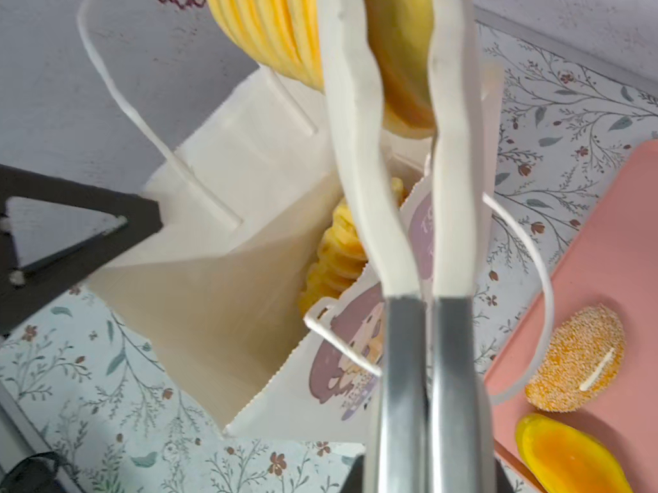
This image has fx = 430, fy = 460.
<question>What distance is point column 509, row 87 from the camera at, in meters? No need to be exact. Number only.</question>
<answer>0.53</answer>
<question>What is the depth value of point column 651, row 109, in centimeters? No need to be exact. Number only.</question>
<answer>45</answer>
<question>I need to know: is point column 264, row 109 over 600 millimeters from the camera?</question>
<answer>Nope</answer>
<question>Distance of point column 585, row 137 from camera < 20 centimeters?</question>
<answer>Nope</answer>
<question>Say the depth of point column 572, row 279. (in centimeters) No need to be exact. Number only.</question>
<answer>40</answer>
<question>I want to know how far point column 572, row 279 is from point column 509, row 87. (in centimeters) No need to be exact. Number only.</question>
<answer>26</answer>
